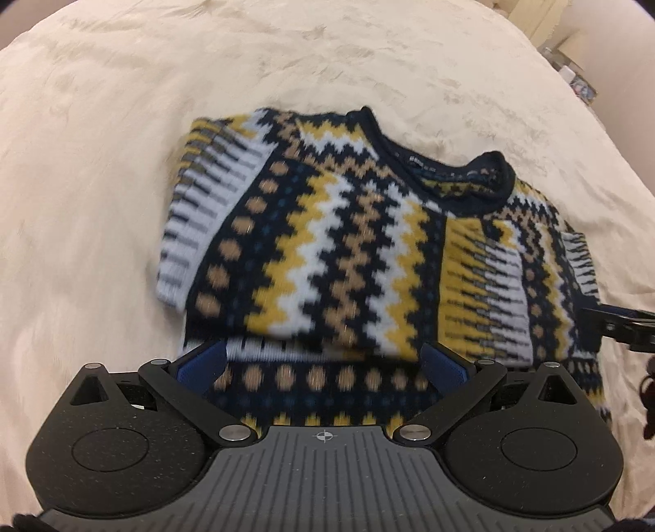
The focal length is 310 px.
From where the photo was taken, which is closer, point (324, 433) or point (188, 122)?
point (324, 433)

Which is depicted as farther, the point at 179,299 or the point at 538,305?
the point at 538,305

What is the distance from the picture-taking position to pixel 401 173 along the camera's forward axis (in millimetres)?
238

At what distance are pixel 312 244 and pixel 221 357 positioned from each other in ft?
0.29

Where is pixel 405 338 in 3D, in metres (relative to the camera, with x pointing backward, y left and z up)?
(-0.173, -0.047, -0.039)

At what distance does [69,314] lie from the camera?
136mm

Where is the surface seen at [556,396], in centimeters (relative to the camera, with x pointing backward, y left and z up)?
(-6.9, -7.1, -3.8)

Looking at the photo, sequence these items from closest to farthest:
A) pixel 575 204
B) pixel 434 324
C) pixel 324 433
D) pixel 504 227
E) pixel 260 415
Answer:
pixel 324 433
pixel 260 415
pixel 434 324
pixel 504 227
pixel 575 204

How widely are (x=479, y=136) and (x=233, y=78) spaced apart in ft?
0.88

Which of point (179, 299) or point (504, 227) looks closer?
point (179, 299)

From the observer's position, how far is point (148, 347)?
148 millimetres

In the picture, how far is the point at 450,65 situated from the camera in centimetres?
36.4

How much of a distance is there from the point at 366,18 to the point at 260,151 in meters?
0.40

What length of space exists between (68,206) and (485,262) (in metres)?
0.32

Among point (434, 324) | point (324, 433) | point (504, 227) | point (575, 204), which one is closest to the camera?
point (324, 433)

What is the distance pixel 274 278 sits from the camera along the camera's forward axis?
171mm

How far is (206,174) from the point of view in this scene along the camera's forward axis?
181 mm

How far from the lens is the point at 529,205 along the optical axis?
27.1 centimetres

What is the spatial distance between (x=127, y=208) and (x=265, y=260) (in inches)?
4.09

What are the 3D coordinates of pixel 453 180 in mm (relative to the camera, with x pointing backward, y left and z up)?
(-250, -115, 84)

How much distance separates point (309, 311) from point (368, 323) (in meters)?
0.04

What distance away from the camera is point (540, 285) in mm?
225

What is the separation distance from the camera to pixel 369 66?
11.33 inches
